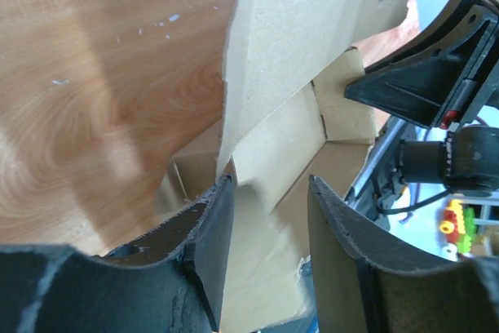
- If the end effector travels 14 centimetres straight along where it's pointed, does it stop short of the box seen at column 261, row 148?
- no
